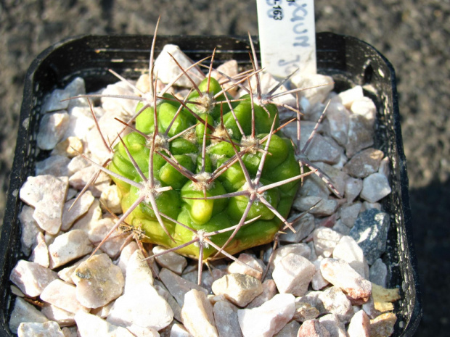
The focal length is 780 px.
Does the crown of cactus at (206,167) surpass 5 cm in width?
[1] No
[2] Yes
1
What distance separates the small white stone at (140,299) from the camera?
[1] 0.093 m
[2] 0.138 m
2
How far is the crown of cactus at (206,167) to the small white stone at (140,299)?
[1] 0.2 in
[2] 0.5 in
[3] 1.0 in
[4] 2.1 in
3
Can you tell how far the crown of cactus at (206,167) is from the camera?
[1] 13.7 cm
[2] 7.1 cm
1
